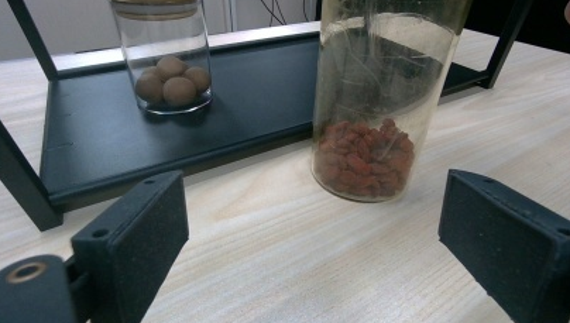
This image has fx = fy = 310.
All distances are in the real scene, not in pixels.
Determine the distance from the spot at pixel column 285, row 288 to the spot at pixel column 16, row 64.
41.7 cm
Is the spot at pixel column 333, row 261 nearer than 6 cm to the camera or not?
nope
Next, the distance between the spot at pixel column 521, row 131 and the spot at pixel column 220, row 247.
25.4 cm
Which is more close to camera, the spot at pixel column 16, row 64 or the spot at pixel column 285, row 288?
the spot at pixel column 285, row 288
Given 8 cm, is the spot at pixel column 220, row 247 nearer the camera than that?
nope
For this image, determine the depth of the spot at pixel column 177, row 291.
13.5 cm
